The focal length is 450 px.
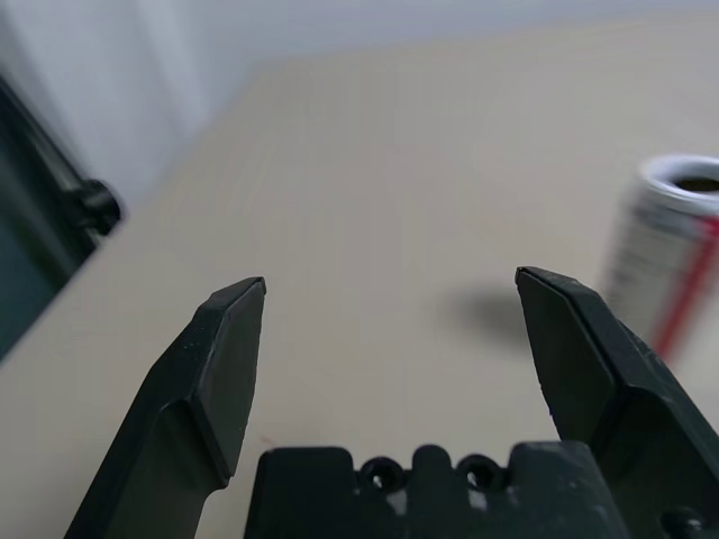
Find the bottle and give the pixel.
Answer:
(670, 253)

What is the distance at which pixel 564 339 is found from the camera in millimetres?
95

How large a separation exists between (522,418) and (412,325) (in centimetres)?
9.4

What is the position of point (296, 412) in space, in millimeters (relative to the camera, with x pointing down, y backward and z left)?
(82, -259, 37)

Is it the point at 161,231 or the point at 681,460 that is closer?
the point at 681,460

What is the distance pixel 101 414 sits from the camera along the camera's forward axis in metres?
0.267

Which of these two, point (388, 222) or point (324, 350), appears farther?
point (388, 222)

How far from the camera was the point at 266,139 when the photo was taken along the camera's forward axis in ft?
2.014

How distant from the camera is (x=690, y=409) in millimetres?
68

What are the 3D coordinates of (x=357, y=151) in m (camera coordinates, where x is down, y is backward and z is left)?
(-0.150, -0.551, 0.003)

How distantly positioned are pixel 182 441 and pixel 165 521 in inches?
0.49

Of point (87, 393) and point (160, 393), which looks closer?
point (160, 393)

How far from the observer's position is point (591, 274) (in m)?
0.332

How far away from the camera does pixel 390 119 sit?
0.626 m

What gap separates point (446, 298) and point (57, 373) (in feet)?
0.898

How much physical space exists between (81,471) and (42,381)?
89 mm

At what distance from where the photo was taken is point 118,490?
6.2cm

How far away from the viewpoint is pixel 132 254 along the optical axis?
408 mm
